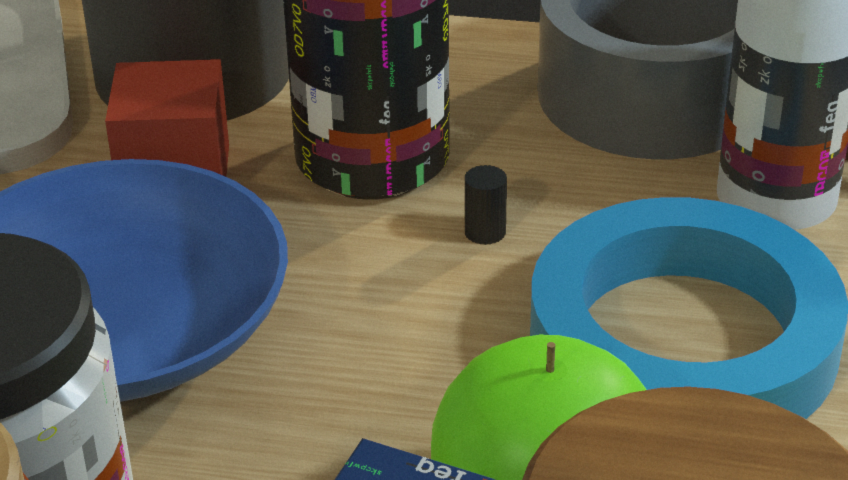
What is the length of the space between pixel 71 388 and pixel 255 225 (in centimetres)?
20.3

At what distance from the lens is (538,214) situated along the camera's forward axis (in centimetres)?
68.7

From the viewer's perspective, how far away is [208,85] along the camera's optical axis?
68.7 cm

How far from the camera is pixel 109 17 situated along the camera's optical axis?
717mm

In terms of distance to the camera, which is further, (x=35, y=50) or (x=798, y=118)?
(x=35, y=50)

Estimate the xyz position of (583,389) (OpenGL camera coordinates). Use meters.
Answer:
(0.048, -0.045, -0.511)

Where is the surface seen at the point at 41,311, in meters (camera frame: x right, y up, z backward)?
(-0.100, -0.019, -0.448)

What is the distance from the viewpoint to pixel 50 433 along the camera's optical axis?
44.4cm

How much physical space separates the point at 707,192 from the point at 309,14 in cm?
17.9

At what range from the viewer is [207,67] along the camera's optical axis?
0.698 metres

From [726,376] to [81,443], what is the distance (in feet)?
0.746

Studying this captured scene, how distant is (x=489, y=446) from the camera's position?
0.506m

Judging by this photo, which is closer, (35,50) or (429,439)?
(429,439)

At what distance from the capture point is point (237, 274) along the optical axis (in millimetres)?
643

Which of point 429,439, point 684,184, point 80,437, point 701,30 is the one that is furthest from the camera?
point 701,30

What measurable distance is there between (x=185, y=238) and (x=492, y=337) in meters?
0.127

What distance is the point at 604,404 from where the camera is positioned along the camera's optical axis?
0.396m
